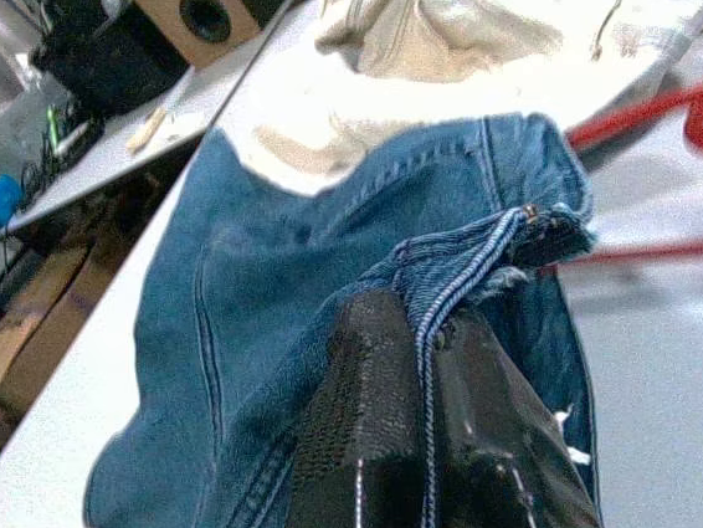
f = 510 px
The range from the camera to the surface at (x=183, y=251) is two hundred ninety-eight millimetres.
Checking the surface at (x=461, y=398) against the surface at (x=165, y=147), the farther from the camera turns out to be the surface at (x=165, y=147).
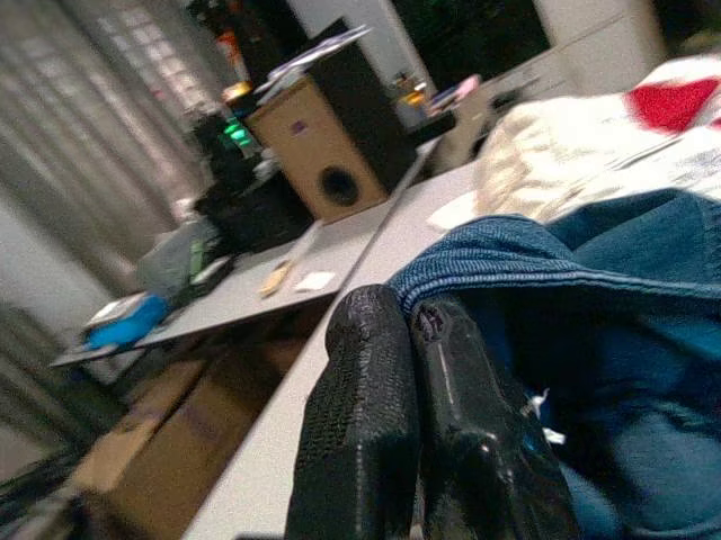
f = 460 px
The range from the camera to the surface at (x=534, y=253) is one hundred eleven millimetres.
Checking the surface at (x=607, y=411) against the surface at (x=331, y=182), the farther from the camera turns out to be the surface at (x=331, y=182).
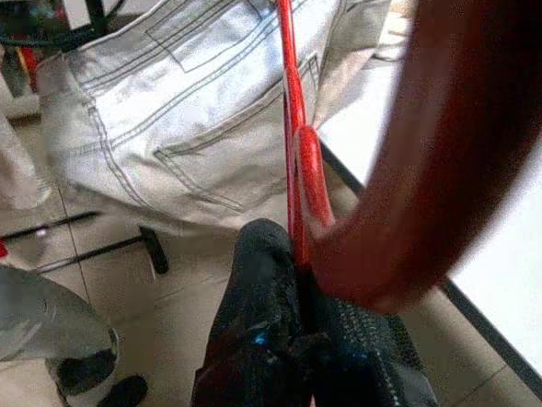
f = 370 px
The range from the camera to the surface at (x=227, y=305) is sixty-nine millimetres.
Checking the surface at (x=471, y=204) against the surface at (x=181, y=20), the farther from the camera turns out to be the surface at (x=181, y=20).
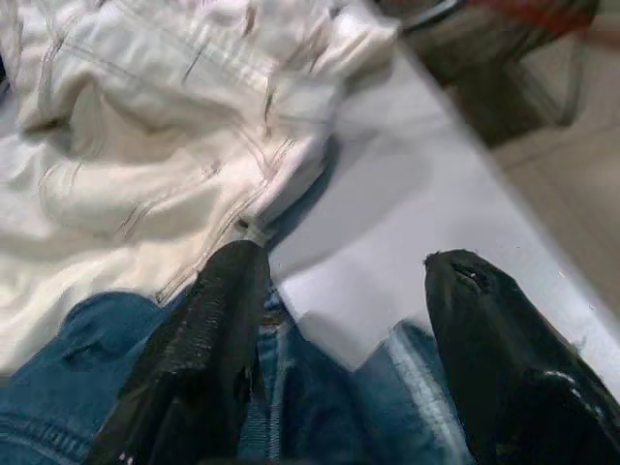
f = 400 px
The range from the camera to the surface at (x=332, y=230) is two hundred sixty-four millimetres.
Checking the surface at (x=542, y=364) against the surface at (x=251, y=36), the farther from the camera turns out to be the surface at (x=251, y=36).
